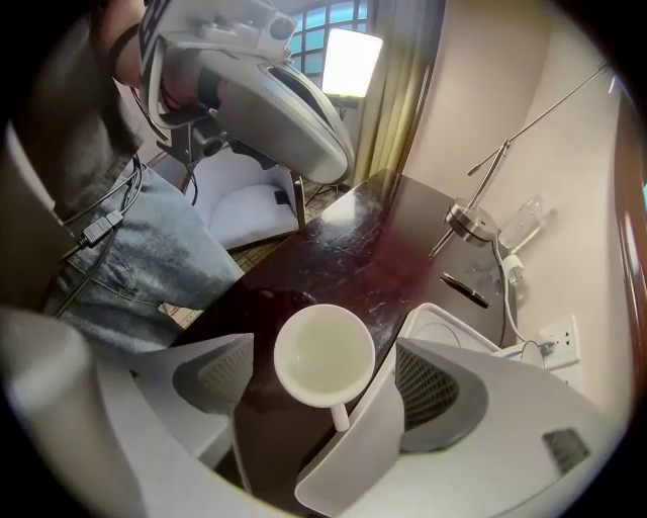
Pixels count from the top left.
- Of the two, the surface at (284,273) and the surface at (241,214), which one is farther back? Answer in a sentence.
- That would be the surface at (241,214).
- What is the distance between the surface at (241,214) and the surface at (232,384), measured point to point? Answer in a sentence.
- I'd say 993 millimetres.
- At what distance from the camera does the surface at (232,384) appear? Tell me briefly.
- Maybe 68 millimetres.
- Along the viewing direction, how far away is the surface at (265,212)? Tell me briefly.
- Roughly 873 millimetres.
